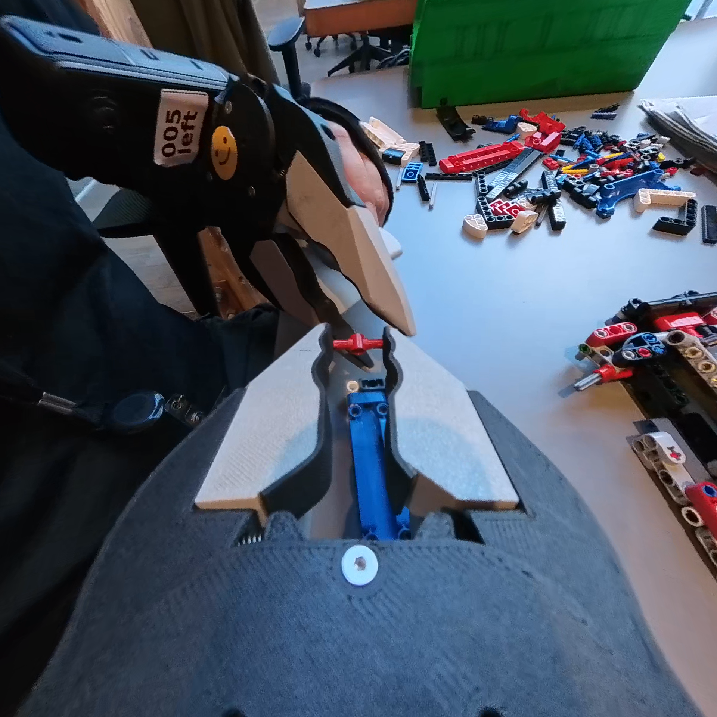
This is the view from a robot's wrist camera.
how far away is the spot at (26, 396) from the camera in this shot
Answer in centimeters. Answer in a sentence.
The spot at (26, 396) has a depth from the camera of 15.2 centimetres.

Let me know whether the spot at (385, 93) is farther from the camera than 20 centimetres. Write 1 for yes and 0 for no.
1

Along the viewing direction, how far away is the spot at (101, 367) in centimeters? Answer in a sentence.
The z-distance from the camera to the spot at (101, 367) is 18.9 centimetres.

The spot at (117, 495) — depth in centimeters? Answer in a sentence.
Relative to the camera, the spot at (117, 495) sits at a depth of 17.5 centimetres.

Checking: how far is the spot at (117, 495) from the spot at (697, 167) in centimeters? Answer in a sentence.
As the crow flies, the spot at (117, 495) to the spot at (697, 167) is 53.3 centimetres.

